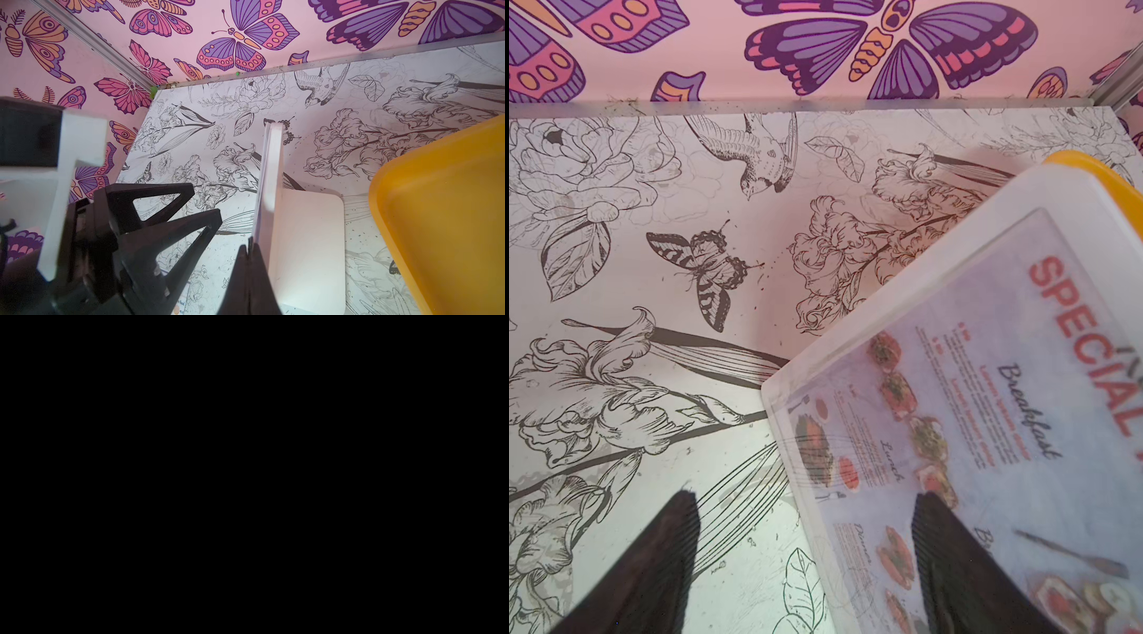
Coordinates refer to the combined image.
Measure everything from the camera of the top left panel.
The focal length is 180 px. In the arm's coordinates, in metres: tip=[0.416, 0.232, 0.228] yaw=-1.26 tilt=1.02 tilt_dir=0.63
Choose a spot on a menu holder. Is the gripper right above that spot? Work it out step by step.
Menu holder: pixel (268, 175)
Going straight down, the gripper lands at: (313, 254)
Gap right in the image ≈ 0.014 m, after correcting for the viewing angle (in raw pixels, the point is left of the landing spot)
Gap up in the image ≈ 0.040 m
Image right, in the arm's axes = (cos(yaw), sin(yaw)) = (cos(-1.26), sin(-1.26)) = (0.306, -0.952)
Image up, in the arm's axes = (-sin(yaw), cos(yaw)) = (0.952, 0.306)
Move = gap right × image right + gap up × image up = 0.014 × (0.306, -0.952) + 0.040 × (0.952, 0.306) = (0.042, -0.001) m
Target = tip + move = (0.416, 0.232) + (0.042, -0.001) = (0.458, 0.231) m
Distance to move = √(0.042² + (-0.001)²) = 0.042 m
Lined up (within 0.02 m)? 0.042 ≥ 0.02, so no
